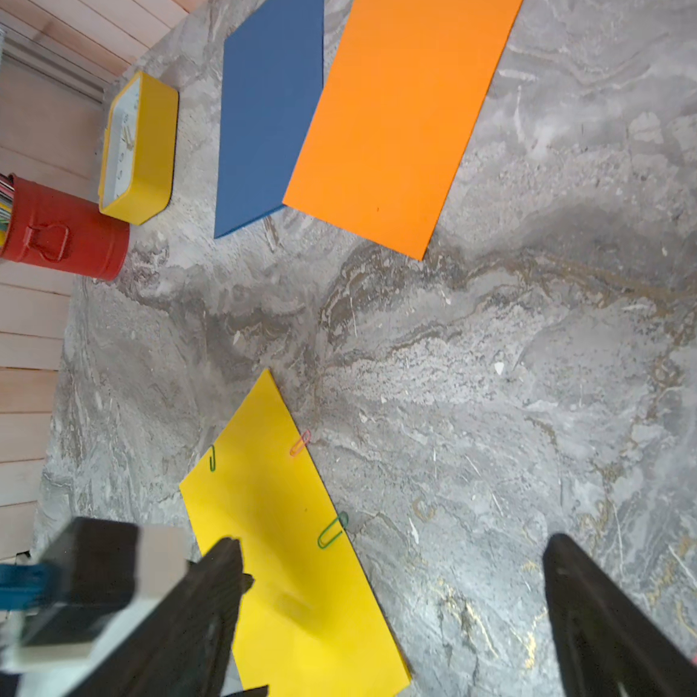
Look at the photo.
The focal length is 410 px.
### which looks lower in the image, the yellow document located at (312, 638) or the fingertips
The yellow document located at (312, 638)

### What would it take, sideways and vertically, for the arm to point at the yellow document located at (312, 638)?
Left by 5.6 cm; down by 20.1 cm

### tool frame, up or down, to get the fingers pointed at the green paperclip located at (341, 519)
Down

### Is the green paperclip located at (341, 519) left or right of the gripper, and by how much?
Left by 3.8 cm

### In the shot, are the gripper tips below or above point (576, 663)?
Above

